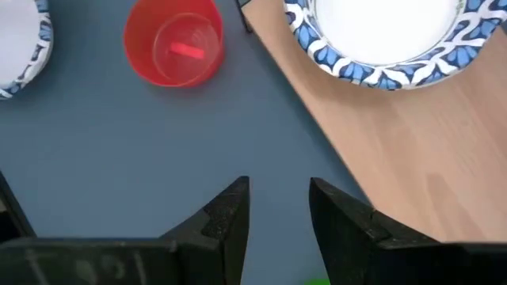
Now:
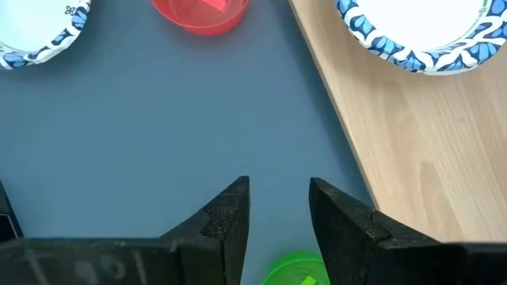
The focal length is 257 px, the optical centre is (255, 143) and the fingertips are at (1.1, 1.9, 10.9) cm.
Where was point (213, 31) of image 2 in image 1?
[196, 82]
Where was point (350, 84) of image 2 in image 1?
[335, 109]
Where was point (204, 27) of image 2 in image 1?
[185, 82]
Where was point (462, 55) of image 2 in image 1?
[439, 65]
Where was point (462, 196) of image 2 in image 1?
[480, 202]
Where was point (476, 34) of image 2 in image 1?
[455, 35]
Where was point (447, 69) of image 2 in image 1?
[427, 82]
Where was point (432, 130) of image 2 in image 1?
[432, 139]
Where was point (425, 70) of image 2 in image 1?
[403, 88]
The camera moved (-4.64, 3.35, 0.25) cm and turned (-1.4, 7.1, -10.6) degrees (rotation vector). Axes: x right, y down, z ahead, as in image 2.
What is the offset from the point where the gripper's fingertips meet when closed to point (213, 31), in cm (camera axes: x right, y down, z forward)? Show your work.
In image 1: (196, 82)
Lens distortion: small
Corrected for the turn = (196, 82) rotated by (1.4, -7.1, 10.6) degrees = (175, 60)
Shift in x = 175 - 213 = -38 px
Pixels from centre = 175 - 255 = -80 px
Depth = (focal length · move right - pixels from centre · move ahead) / shift = (257 · (-4.64) - (-80) · 0.25) / (-38) = (-1192.48 - (-20)) / (-38) = -1172.48 / (-38) = 30.9 cm
Right of the camera = (x - centre x) · depth / focal length = (213 - 255) · 30.9 / 257 = -5.0 cm
Down from the camera = (y - centre y) · depth / focal length = (31 - 143) · 30.9 / 257 = -13.5 cm
Offset = (right, down, depth) - fingertips = (-5.0, -13.5, 30.9) - (1.1, 1.9, 10.9) = (-6.1, -15.4, 20.0) cm
If I closed now, would that point be between the fingertips? no
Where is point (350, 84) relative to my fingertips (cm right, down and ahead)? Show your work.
In image 1: (335, 109)
Lens distortion: small
Corrected for the turn = (335, 109) rotated by (1.4, -7.1, 10.6) degrees = (307, 116)
Shift in x = 307 - 350 = -43 px
Pixels from centre = 307 - 255 = 52 px
Depth = (focal length · move right - pixels from centre · move ahead) / shift = (257 · (-4.64) - 52 · 0.25) / (-43) = (-1192.48 - 13) / (-43) = -1205.48 / (-43) = 28.0 cm
Right of the camera = (x - centre x) · depth / focal length = (350 - 255) · 28.0 / 257 = 10.4 cm
Down from the camera = (y - centre y) · depth / focal length = (84 - 143) · 28.0 / 257 = -6.4 cm
Offset = (right, down, depth) - fingertips = (10.4, -6.4, 28.0) - (1.1, 1.9, 10.9) = (9.3, -8.3, 17.1) cm
If I closed now, would that point be between the fingertips? no
